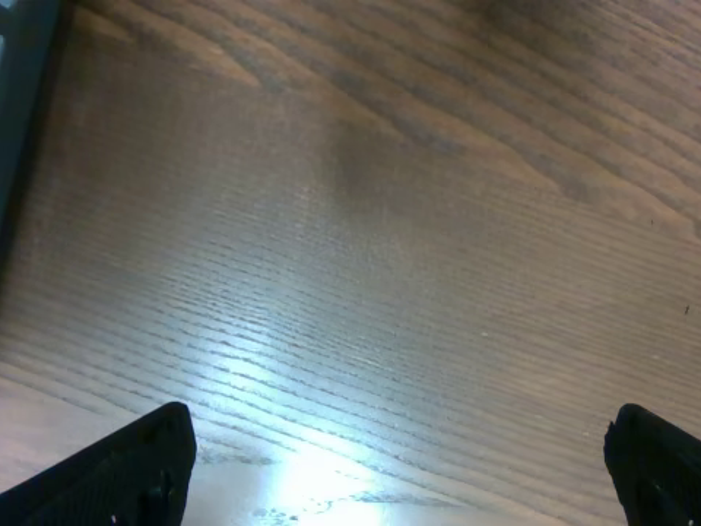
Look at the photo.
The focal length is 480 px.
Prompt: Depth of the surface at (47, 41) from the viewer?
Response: The camera is separated from the surface at (47, 41) by 0.230 m.

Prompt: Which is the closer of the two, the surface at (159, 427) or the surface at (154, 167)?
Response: Between the surface at (154, 167) and the surface at (159, 427), the nearer to the camera turns out to be the surface at (159, 427).

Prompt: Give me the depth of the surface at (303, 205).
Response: In camera coordinates, the surface at (303, 205) has a depth of 0.241 m.

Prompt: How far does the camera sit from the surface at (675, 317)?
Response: As far as I can tell, the surface at (675, 317) is 0.249 m from the camera.

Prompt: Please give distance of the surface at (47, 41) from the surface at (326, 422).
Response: The straight-line distance between the surface at (47, 41) and the surface at (326, 422) is 0.226 m.

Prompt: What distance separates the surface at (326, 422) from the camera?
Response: Measured from the camera, the surface at (326, 422) is 0.255 m away.

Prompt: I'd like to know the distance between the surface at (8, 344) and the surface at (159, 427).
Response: A string stretched from the surface at (8, 344) to the surface at (159, 427) would measure 0.206 m.

